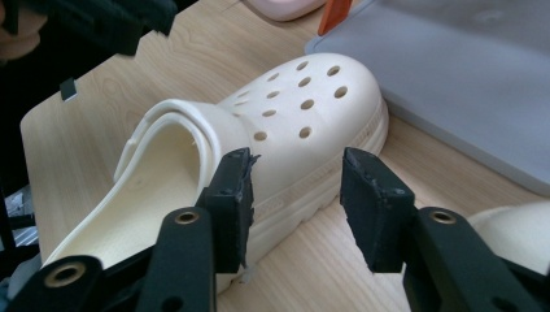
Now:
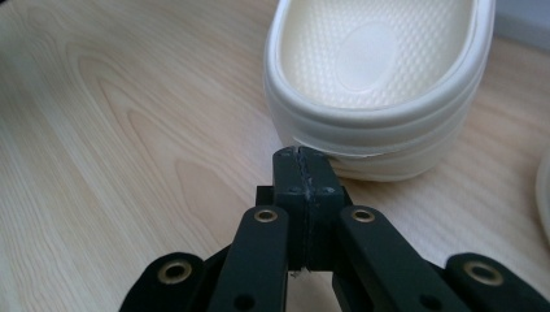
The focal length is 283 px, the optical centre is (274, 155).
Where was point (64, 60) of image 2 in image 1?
[124, 125]
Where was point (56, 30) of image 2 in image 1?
[121, 99]
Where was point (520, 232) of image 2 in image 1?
hidden
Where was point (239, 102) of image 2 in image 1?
hidden
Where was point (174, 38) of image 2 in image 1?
hidden
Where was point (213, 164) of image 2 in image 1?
hidden
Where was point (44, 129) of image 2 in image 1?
[107, 179]
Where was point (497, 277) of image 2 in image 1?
on the gripper
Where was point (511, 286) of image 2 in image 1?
on the gripper
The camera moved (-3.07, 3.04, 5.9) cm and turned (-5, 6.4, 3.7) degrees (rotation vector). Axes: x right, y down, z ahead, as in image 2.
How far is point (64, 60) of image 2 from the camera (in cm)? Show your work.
Same point in image 1: (124, 125)
Lens distortion: small
Without the rotation = (124, 125) rotated by (5, -6.4, -3.7) degrees = (76, 108)
Disparity in y = 108 - 60 = 48 px
Pixels from centre = 108 - 155 = -47 px
Depth = (focal length * move down - pixels from centre * move ahead) / disparity = (283 * 3.04 - (-47) * 5.9) / 48 = (860.32 - (-277.3)) / 48 = 1137.62 / 48 = 23.7 cm
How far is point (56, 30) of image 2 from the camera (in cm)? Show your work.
Same point in image 1: (121, 99)
Lens distortion: small
Without the rotation = (121, 99) rotated by (5, -6.4, -3.7) degrees = (69, 80)
Disparity in y = 80 - 30 = 50 px
Pixels from centre = 80 - 155 = -75 px
Depth = (focal length * move down - pixels from centre * move ahead) / disparity = (283 * 3.04 - (-75) * 5.9) / 50 = (860.32 - (-442.5)) / 50 = 1302.82 / 50 = 26.1 cm
